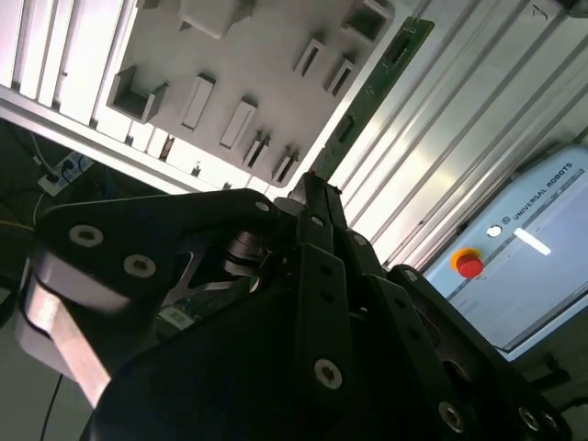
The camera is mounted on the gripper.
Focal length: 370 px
Q: How far away from the viewer does the spot at pixel 422,61 sit?
A: 36.3 centimeters
Q: i need the depth for the spot at pixel 337,205
A: 15.3 centimeters
Q: Under 20 centimeters from the camera, the spot at pixel 326,379?
A: Yes
